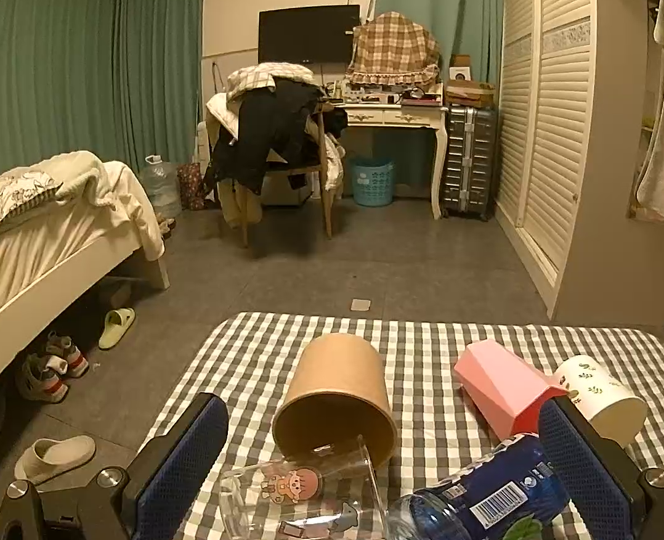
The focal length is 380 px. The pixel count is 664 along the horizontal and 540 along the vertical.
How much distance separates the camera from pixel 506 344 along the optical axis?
391 millimetres

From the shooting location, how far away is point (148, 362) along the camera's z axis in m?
1.172

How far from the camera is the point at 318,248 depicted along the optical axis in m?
1.970

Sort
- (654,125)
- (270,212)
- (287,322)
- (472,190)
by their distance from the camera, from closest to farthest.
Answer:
(287,322) → (654,125) → (472,190) → (270,212)

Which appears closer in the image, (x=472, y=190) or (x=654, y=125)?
(x=654, y=125)

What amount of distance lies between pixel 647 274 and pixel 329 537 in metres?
1.509

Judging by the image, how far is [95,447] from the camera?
82.6 centimetres

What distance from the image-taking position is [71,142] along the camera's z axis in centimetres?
244.2

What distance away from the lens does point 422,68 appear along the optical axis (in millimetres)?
2209

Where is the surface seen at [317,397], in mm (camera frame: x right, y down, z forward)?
(-12, 89, 258)

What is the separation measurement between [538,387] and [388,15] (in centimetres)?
268.4

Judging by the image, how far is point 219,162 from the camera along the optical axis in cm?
178.8

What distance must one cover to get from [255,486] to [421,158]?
2573mm

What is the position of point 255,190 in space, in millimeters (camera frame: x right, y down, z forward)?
(-378, -387, 1800)

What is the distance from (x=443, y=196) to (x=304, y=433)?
225.9 cm

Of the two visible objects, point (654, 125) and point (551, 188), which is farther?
point (551, 188)

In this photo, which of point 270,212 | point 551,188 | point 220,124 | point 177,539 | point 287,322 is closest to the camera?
point 177,539

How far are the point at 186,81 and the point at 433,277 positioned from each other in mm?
2620

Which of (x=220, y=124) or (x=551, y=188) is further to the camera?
(x=220, y=124)

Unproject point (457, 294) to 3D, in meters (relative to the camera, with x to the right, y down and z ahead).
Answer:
(0.514, 0.099, 1.502)

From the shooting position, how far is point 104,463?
78.5 centimetres

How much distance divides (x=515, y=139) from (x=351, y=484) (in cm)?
220.9

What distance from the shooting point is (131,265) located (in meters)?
1.599
